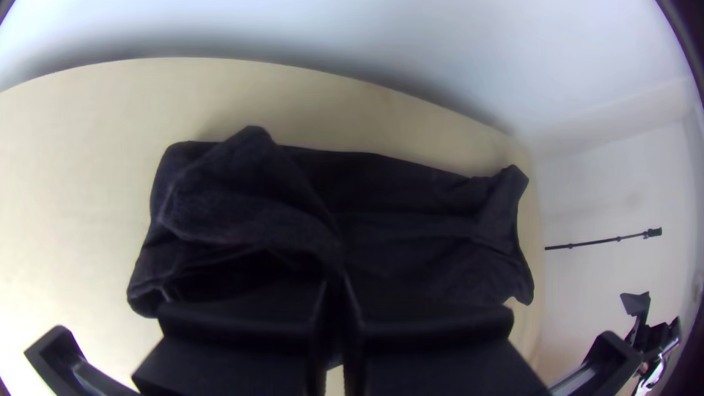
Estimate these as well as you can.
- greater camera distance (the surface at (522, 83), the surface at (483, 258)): The surface at (522, 83)
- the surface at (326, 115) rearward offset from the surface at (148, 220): 9.1 centimeters
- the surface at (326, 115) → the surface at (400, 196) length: 11.0 centimeters
